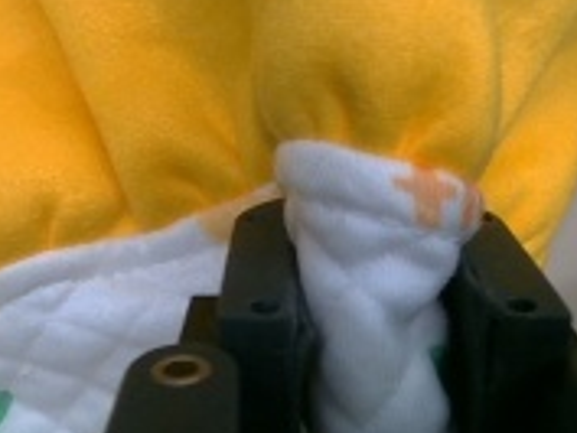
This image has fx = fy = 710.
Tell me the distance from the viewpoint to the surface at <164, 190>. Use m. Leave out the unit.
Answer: 0.107
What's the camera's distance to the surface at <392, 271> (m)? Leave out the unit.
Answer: 0.082
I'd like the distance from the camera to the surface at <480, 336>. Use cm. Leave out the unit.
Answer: 7.7
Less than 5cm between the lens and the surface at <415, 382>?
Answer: No.
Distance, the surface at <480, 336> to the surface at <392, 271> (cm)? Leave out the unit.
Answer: 1.2
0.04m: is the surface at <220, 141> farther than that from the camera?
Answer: Yes.
